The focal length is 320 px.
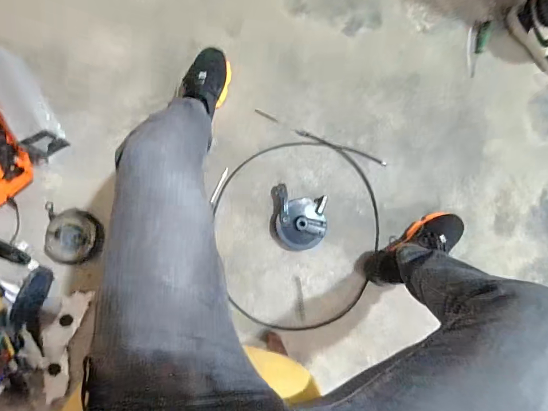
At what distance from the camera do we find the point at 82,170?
78.9cm

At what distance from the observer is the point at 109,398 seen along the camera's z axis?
0.30 m

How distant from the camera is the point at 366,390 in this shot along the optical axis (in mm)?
394

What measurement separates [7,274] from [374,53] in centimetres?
108.4

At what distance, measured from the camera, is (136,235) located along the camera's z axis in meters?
0.33

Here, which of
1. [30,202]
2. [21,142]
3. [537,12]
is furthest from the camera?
[537,12]

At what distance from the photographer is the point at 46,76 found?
0.71m

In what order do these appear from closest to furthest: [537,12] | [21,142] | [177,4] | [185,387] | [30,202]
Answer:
[185,387], [21,142], [30,202], [177,4], [537,12]

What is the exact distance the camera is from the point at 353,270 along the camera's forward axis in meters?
0.85

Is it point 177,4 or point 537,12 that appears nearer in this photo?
point 177,4

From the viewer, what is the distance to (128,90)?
798 mm

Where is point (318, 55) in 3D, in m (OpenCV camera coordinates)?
(0.119, -0.407, 0.882)

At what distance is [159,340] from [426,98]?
0.90 m

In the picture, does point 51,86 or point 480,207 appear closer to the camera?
point 51,86

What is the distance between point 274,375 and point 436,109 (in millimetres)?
789

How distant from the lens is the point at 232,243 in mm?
797

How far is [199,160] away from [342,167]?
538 mm

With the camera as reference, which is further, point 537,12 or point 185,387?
point 537,12

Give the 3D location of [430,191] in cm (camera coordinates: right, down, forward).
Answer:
(42.9, -3.8, 91.1)

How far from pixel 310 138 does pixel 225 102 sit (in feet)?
0.79

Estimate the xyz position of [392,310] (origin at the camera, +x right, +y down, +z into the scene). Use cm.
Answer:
(30.5, 27.0, 84.3)

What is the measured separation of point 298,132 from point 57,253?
2.118 ft

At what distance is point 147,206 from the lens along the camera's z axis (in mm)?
331
